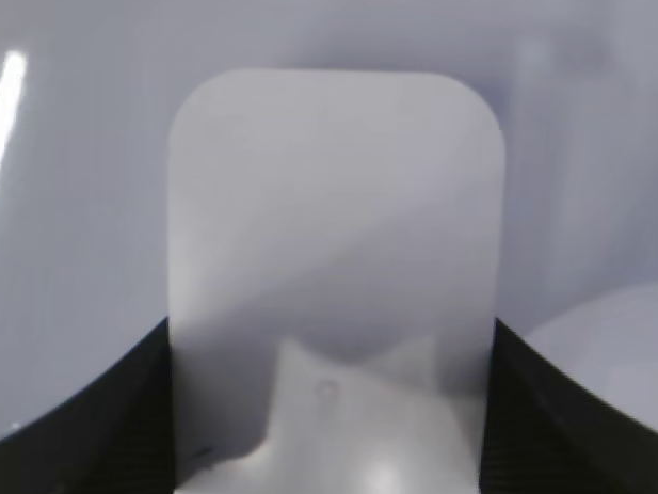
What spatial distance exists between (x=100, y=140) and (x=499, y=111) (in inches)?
3.54

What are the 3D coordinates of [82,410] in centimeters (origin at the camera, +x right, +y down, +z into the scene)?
(-3.6, 2.4, 7.8)

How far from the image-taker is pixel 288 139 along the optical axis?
0.303 feet

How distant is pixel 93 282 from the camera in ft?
0.426

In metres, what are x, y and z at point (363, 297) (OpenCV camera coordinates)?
(0.006, 0.009, 0.096)

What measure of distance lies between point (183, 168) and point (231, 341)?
1.31 inches

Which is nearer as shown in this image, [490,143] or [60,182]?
[490,143]

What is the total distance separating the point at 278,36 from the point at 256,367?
0.069 m

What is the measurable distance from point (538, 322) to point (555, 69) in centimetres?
5.9

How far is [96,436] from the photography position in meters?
0.072

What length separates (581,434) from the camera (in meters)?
0.072

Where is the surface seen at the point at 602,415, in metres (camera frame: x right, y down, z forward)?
(0.039, 0.024, 0.076)

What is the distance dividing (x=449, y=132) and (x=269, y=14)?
0.049 m

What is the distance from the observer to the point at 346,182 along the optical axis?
93mm

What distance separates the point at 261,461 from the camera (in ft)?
0.336

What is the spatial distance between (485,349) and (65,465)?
0.070 metres

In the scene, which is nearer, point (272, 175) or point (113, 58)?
point (272, 175)

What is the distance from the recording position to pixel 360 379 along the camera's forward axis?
0.099 meters

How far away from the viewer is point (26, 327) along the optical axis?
134mm

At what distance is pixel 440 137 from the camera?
9.2cm
